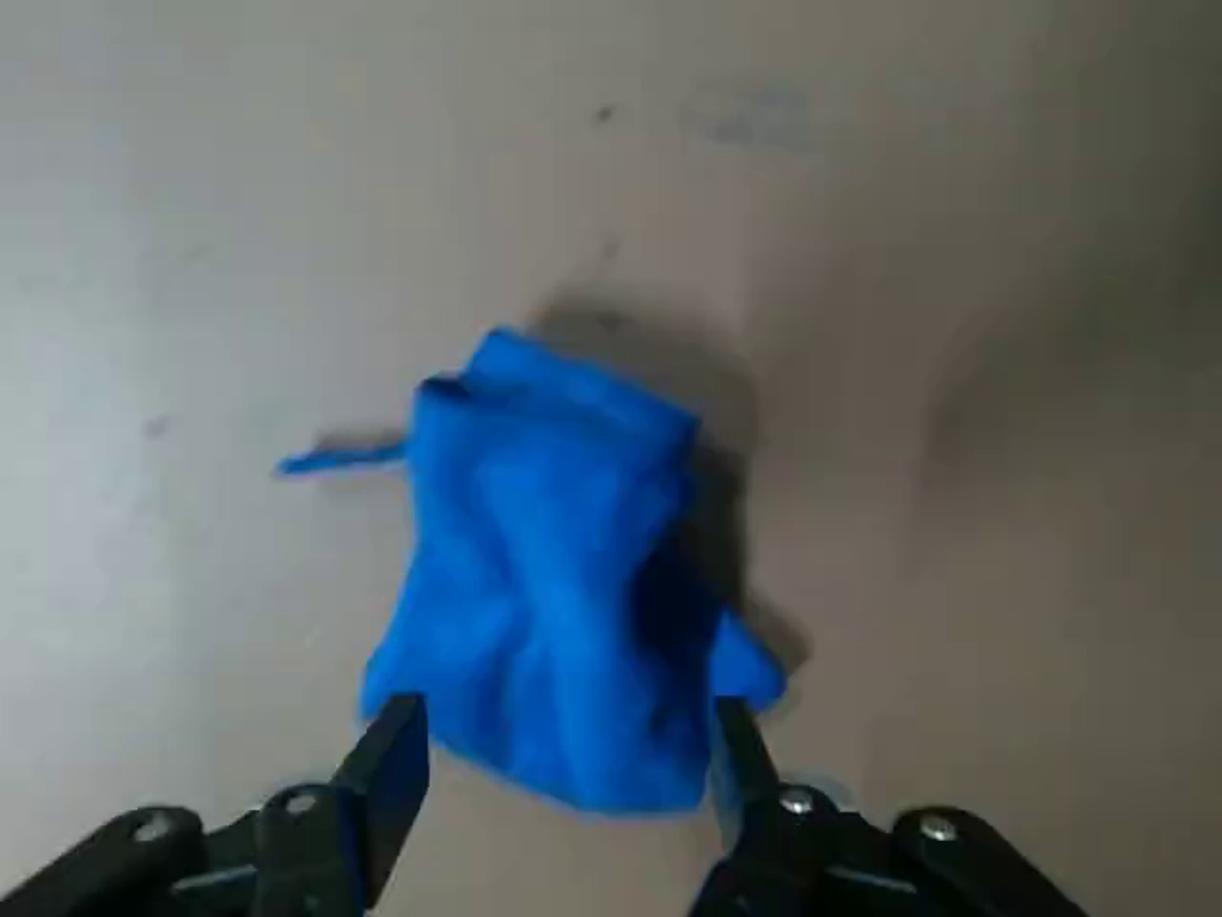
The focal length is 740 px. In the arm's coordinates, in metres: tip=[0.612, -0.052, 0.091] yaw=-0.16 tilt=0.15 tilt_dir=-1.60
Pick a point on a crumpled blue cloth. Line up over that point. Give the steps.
Crumpled blue cloth: at (552, 593)
Where the gripper would land: (579, 617)
Offset right in the picture ≈ -0.007 m
Offset up in the picture ≈ 0.007 m
Picture right, in the arm's axes = (cos(yaw), sin(yaw)) = (cos(-0.16), sin(-0.16)) = (0.987, -0.159)
Picture up, in the arm's axes = (-sin(yaw), cos(yaw)) = (0.159, 0.987)
Move = offset right · picture right + offset up · picture up = -0.007 · (0.987, -0.159) + 0.007 · (0.159, 0.987) = (-0.006, 0.008) m
New position = tip + move = (0.612, -0.052) + (-0.006, 0.008) = (0.606, -0.044) m
Length of the move = √((-0.006)² + 0.008²) = 0.010 m
Lined up before the move (within 0.02 m)? 0.010 < 0.02, so yes
